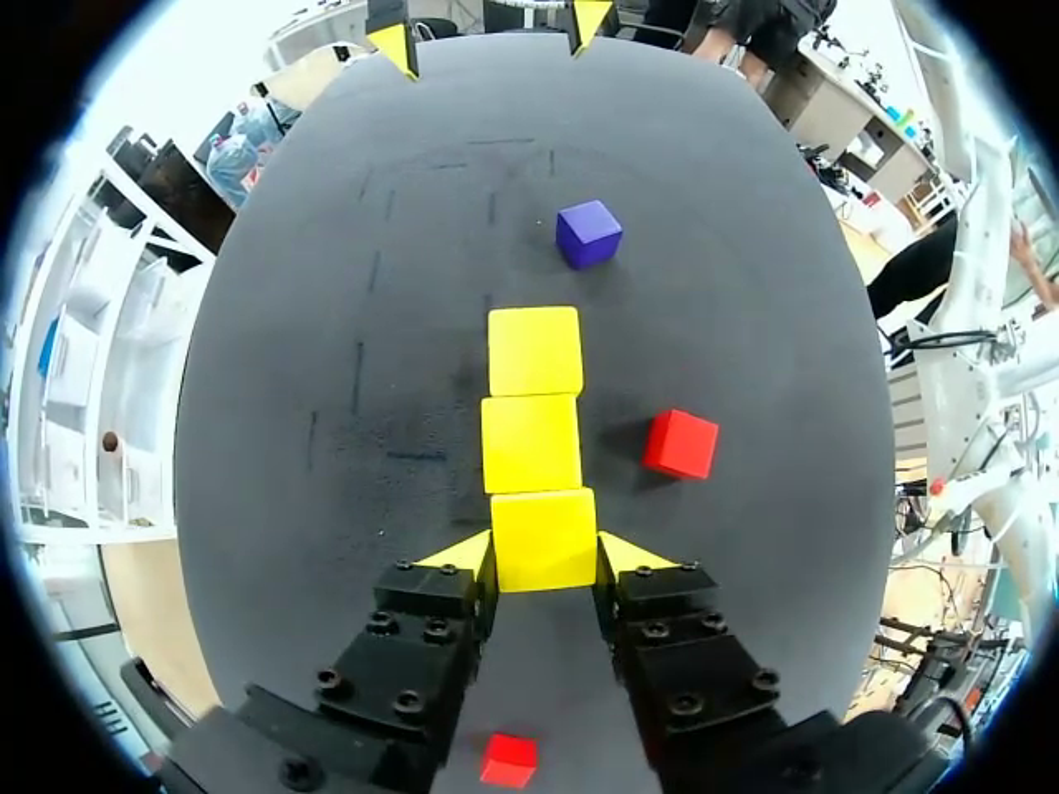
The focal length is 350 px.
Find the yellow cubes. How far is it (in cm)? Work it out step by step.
Pixel: (533, 442)
Endpoints: (528, 395), (533, 491)
Apparent span = sqrt((533 - 528)**2 + (491 - 395)**2) = 96 px
Actual span ~ 2.9 cm
Depth = focal length * actual span / apparent span = 350 * 2.9 / 96 = 10.6 cm
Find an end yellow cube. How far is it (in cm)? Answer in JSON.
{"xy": [543, 538], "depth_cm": 9.9}
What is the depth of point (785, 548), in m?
0.19
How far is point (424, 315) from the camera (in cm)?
21.0
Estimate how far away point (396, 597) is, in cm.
6.9
